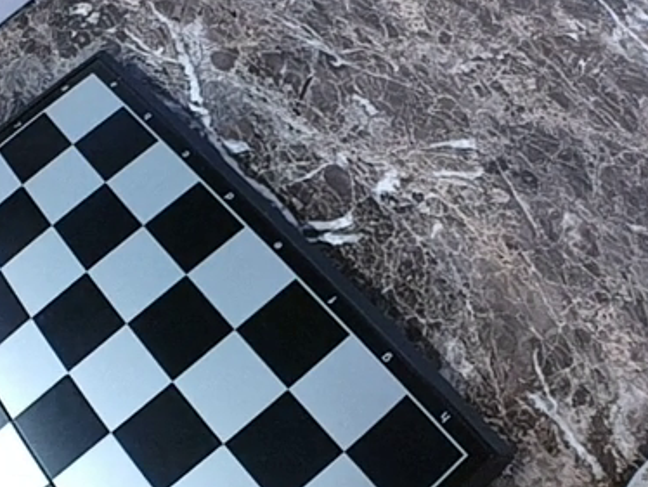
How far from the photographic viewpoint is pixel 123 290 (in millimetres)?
234

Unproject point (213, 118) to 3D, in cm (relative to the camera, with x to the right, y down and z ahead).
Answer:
(-5.4, -6.3, 29.1)

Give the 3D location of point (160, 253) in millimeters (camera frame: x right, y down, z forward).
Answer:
(-68, 4, 241)

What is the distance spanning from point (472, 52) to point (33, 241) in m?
0.244

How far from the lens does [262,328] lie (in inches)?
8.94

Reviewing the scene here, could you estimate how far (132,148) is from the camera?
0.265m

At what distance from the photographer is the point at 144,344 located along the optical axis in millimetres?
225

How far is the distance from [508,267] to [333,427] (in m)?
0.106

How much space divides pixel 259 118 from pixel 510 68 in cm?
13.8

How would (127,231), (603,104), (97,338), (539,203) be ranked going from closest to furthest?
(97,338), (127,231), (539,203), (603,104)

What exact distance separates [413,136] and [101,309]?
6.50 inches

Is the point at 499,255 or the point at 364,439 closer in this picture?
the point at 364,439

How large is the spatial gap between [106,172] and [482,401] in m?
0.193

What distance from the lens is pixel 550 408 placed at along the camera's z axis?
0.229 m

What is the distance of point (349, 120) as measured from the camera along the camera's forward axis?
0.289 metres

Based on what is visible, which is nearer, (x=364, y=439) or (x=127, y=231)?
(x=364, y=439)

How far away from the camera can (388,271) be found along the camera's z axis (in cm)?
25.5

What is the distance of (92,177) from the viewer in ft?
0.848

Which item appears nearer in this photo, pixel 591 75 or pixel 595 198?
pixel 595 198

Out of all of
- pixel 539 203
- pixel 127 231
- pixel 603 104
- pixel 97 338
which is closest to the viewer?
pixel 97 338

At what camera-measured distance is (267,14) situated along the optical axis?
32.3 centimetres

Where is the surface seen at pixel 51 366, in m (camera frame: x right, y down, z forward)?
(-0.110, 0.050, 0.220)

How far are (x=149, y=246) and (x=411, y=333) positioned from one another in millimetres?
115
